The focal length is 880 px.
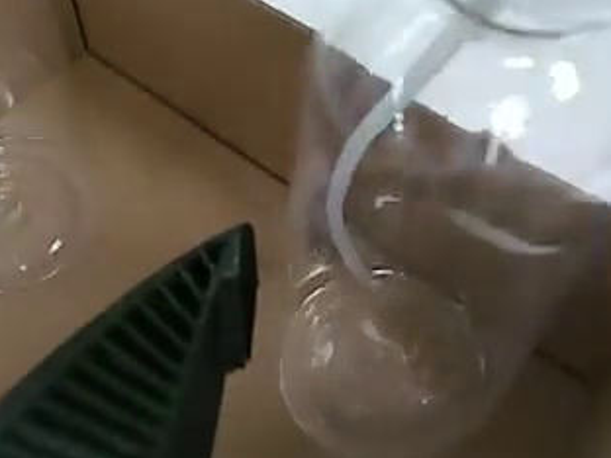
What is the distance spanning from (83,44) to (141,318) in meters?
0.127

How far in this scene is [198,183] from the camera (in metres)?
0.202

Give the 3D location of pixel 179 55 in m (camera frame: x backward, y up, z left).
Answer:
(-0.193, 0.038, 0.028)

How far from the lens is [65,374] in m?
0.096

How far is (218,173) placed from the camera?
0.203 meters

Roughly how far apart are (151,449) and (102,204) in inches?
4.46

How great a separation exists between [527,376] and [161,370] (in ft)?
0.330

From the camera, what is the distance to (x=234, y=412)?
0.575 feet

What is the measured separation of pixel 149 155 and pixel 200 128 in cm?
1.4

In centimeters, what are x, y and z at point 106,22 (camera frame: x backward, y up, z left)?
(-20.3, 4.8, 4.6)

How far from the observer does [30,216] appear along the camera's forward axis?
194mm

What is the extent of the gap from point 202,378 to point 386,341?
0.078 metres

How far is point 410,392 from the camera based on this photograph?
0.176 metres

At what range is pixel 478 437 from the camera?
0.570 feet

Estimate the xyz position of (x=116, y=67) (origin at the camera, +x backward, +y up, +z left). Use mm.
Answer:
(-215, 40, 46)

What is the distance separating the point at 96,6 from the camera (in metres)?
0.200

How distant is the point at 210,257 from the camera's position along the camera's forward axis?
12.2 centimetres

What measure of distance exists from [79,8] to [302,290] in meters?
0.085
